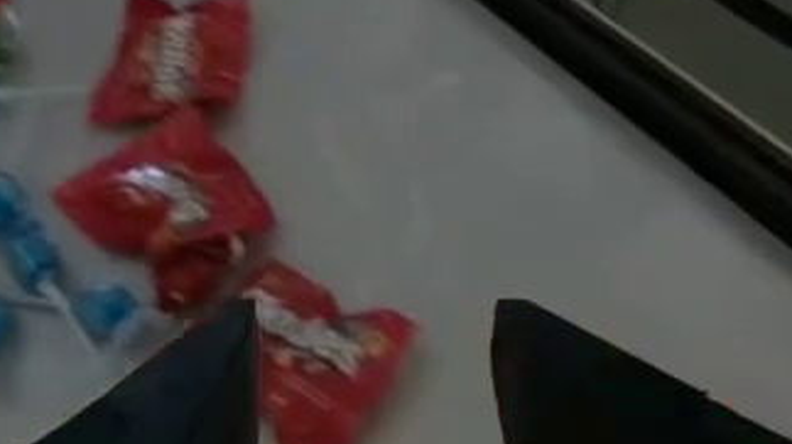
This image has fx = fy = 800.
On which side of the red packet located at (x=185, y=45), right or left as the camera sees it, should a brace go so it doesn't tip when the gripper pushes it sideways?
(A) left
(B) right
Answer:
(A)
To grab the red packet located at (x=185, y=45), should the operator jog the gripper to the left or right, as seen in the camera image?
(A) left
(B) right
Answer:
(A)
